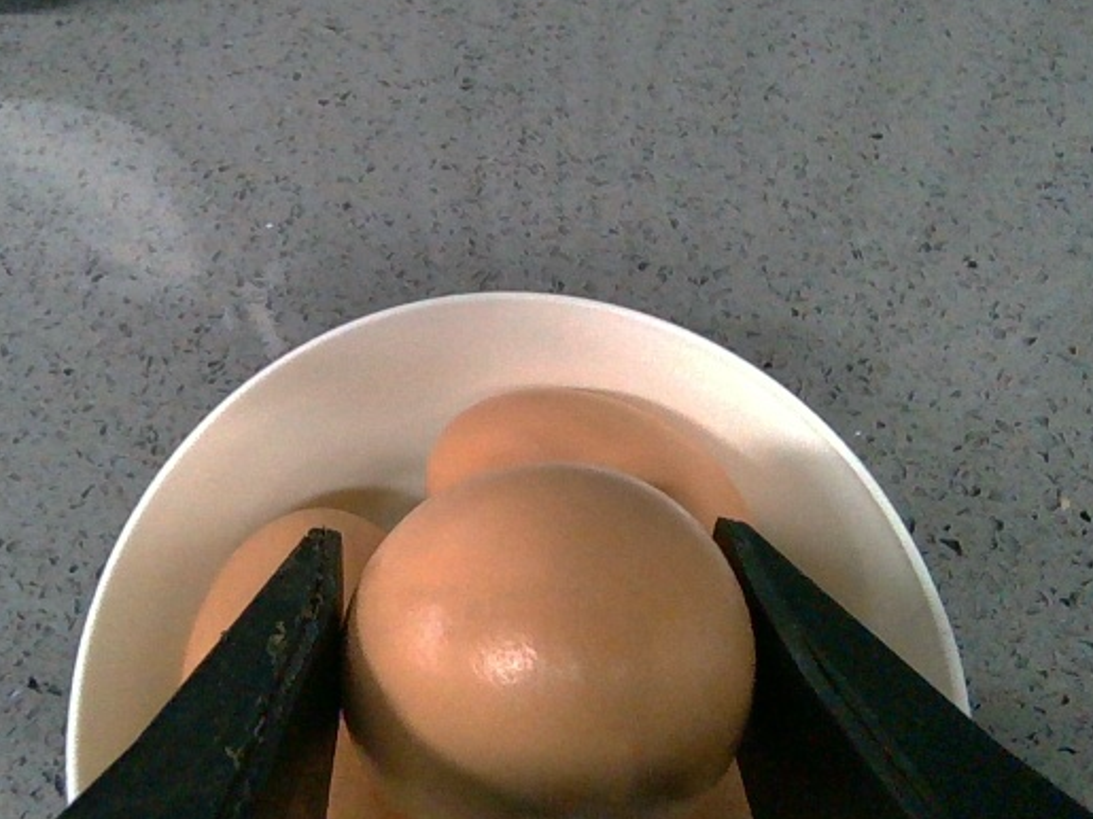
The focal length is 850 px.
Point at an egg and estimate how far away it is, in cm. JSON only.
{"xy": [548, 650], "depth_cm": 7.5}
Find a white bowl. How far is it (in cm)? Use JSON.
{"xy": [336, 427], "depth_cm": 14.3}
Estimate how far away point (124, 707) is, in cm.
12.0
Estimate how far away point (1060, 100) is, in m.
0.21
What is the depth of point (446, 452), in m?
0.14
